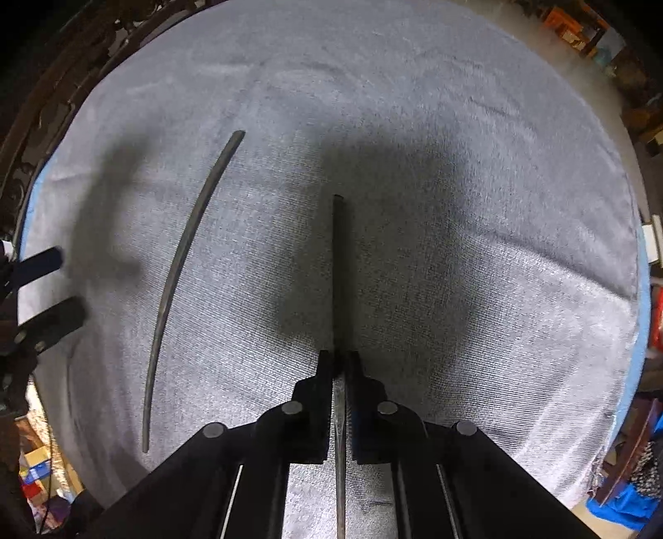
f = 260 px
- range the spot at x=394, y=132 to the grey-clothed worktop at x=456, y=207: 2.3 inches
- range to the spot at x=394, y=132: 5.0 inches
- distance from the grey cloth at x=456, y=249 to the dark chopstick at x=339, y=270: 2.5 inches
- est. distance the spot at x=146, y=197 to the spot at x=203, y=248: 2.9 inches
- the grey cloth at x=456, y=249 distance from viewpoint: 4.8 inches
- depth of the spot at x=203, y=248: 5.2 inches
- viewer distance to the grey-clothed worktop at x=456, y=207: 4.9 inches
